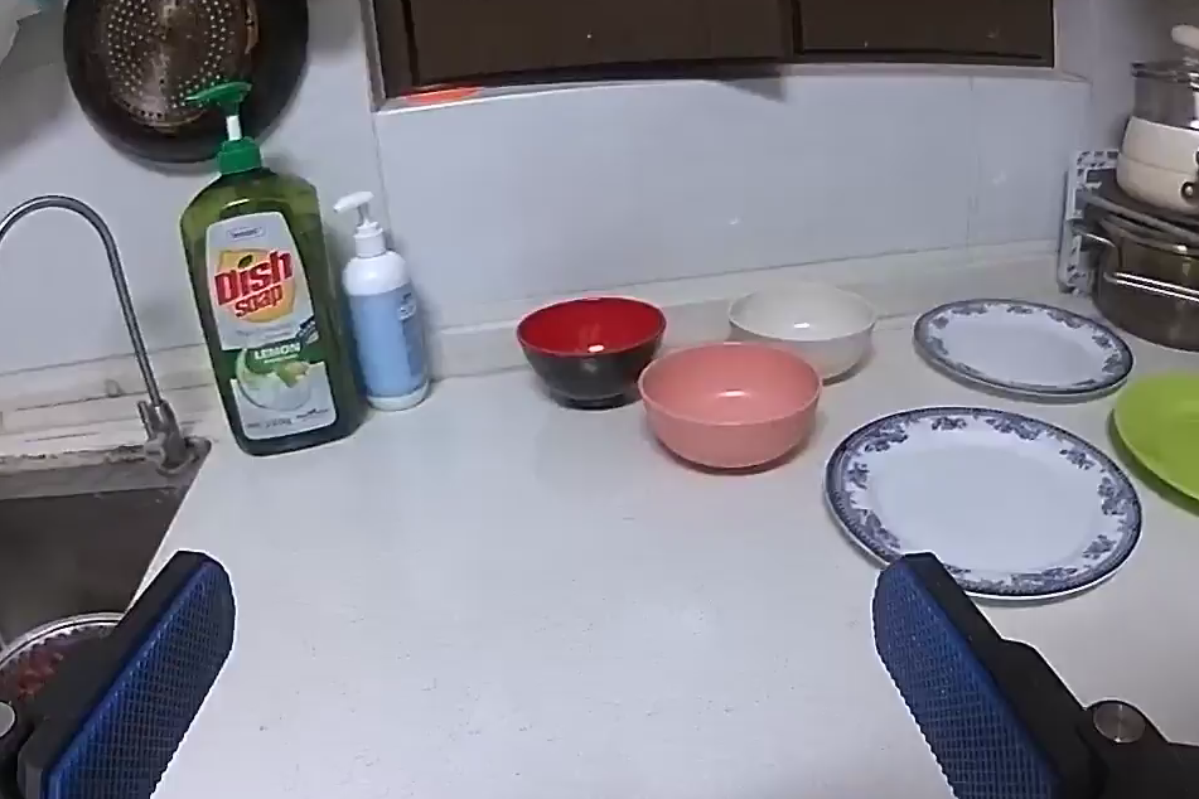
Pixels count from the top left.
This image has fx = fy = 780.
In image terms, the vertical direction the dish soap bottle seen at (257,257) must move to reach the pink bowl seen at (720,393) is down.
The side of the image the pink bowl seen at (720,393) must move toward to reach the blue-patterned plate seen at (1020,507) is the right.
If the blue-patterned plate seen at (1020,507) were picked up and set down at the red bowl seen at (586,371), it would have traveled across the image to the left.
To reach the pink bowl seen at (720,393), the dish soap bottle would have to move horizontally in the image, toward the right.
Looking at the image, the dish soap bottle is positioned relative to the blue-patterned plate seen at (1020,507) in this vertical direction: up.
